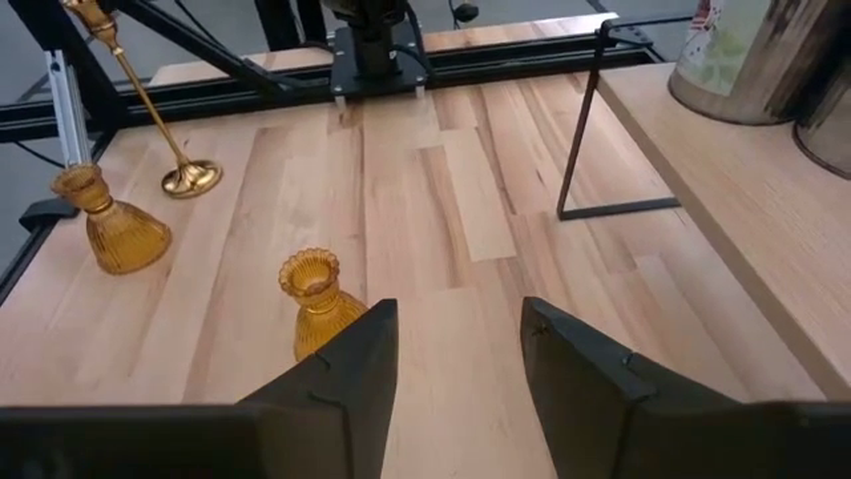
Question: How much approach distance remains between the fingertips and the silvery cylinder @ (758, 40)?
Answer: 146 millimeters in the pointing direction.

Question: Right or left: which way to slide the gripper toward the silvery cylinder @ (758, 40)?
Answer: Easy: right.

Question: My fingers need to get to the brass stem @ (116, 52). Left or right, up or down, forward or back, by how much each?
Answer: Looks like 285 millimeters to the left, 80 millimeters up and 320 millimeters forward.

Question: Per the end effector's camera, does it need to go up or down to point at the silvery cylinder @ (758, 40)?
Answer: Up, in the image.

